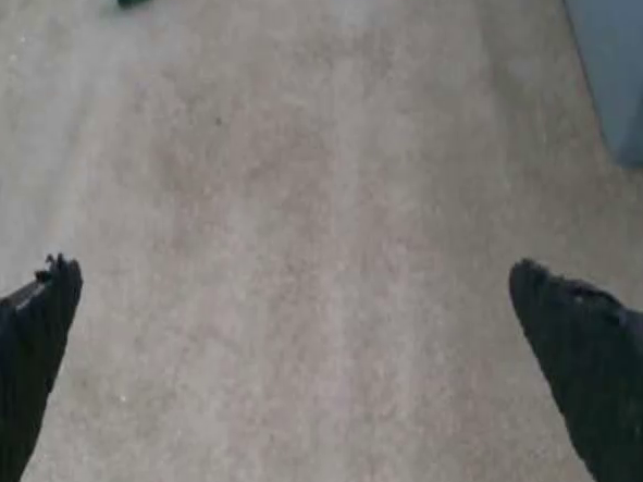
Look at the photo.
The estimated depth of the spot at (128, 227) from the camera is 53 centimeters.
Relative to the camera, the spot at (144, 241) sits at a depth of 52 centimeters.
From the spot at (116, 357) to the spot at (195, 387) it is 8 centimeters.
Along the camera's viewing axis, the spot at (122, 39) is 69 centimeters out.
The spot at (582, 245) is at a depth of 52 centimeters.
The photo places the spot at (70, 382) at a depth of 44 centimeters.
The range from the camera to the spot at (195, 387) is 44 centimeters.
The segment joining the spot at (122, 39) and the spot at (70, 382) has a length of 39 centimeters.
